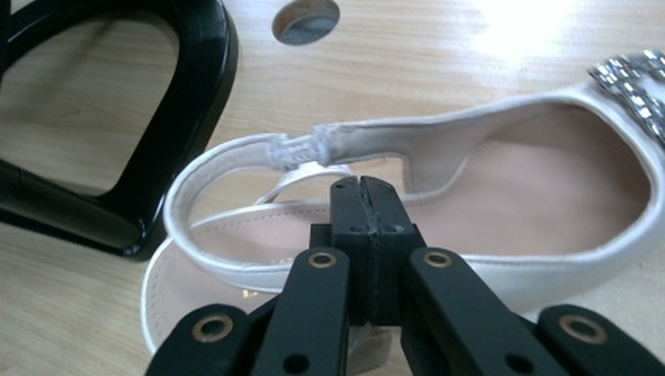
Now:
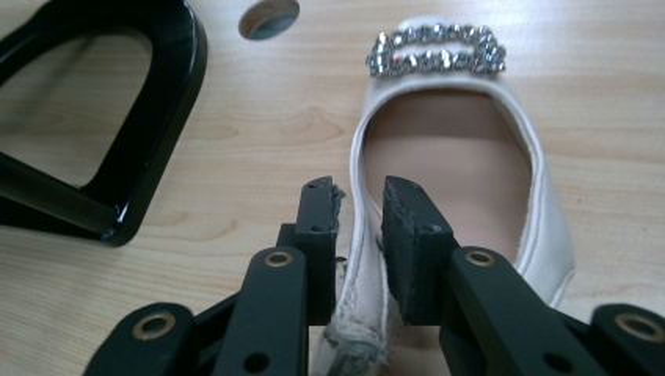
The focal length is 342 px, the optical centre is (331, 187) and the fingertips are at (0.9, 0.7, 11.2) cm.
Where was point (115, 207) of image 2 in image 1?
[139, 221]
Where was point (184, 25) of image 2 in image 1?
[214, 21]
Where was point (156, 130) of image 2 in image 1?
[183, 138]
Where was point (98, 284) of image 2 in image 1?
[119, 301]
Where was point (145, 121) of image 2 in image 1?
[171, 126]
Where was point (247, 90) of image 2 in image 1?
[280, 100]
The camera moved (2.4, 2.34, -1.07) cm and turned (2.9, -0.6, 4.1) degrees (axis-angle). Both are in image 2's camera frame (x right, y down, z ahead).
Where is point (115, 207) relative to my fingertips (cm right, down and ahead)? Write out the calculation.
Match in image 1: (139, 221)
Lens distortion: small
Corrected for the turn = (139, 221) rotated by (-2.9, 0.6, -4.1) degrees = (146, 252)
Disparity in y = 252 - 207 = 45 px
Pixels from centre = 252 - 187 = 65 px
Depth = (focal length · move down - pixels from centre · move ahead) / disparity = (342 · 2.34 - 65 · (-1.07)) / 45 = (800.28 - (-69.55)) / 45 = 869.83 / 45 = 19.3 cm
Right of the camera = (x - centre x) · depth / focal length = (115 - 331) · 19.3 / 342 = -12.2 cm
Down from the camera = (y - centre y) · depth / focal length = (207 - 187) · 19.3 / 342 = 1.1 cm
From the fingertips = (right, down, depth) - fingertips = (-12.2, 1.1, 19.3) - (0.9, 0.7, 11.2) = (-13.1, 0.4, 8.1) cm
Between the fingers? no
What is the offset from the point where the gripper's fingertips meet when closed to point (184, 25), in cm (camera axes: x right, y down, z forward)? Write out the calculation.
Match in image 1: (214, 21)
Lens distortion: small
Corrected for the turn = (214, 21) rotated by (-2.9, 0.6, -4.1) degrees = (210, 51)
Disparity in x = 210 - 184 = 26 px
Pixels from centre = 210 - 331 = -121 px
Depth = (focal length · move right - pixels from centre · move ahead) / disparity = (342 · 2.4 - (-121) · (-1.07)) / 26 = (820.8 - 129.47) / 26 = 691.33 / 26 = 26.6 cm
Right of the camera ≈ -11.6 cm
Down from the camera ≈ -12.7 cm
From the fingertips = (right, down, depth) - fingertips = (-11.6, -12.7, 26.6) - (0.9, 0.7, 11.2) = (-12.5, -13.4, 15.4) cm
Between the fingers? no
